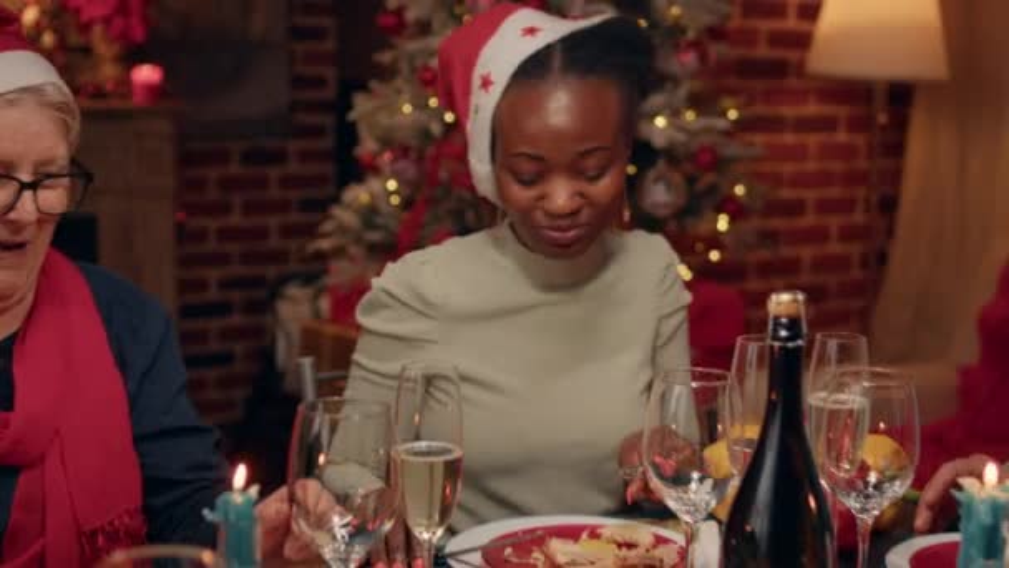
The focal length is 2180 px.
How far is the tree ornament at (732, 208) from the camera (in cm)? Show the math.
Edges: (719, 200), (744, 214)
Actual span ≈ 5.7 cm
Span in pixels = sqrt((744 - 719)^2 + (214 - 200)^2) = 29 px
Depth = focal length * actual span / span in pixels = 2180 * 5.7 / 29 = 428.5 cm
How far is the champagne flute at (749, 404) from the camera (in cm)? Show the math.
Edges: (748, 334), (741, 474)
Actual span ≈ 11.9 cm
Span in pixels = sqrt((748 - 741)^2 + (474 - 334)^2) = 140 px
Depth = focal length * actual span / span in pixels = 2180 * 11.9 / 140 = 185.3 cm
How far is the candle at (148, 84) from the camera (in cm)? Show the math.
Edges: (146, 62), (146, 105)
Actual span ≈ 9.7 cm
Span in pixels = 105 - 62 = 43 px
Depth = focal length * actual span / span in pixels = 2180 * 9.7 / 43 = 491.8 cm
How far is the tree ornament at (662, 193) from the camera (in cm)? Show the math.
Edges: (662, 159), (662, 219)
Actual span ≈ 11.1 cm
Span in pixels = 219 - 159 = 60 px
Depth = focal length * actual span / span in pixels = 2180 * 11.1 / 60 = 403.3 cm
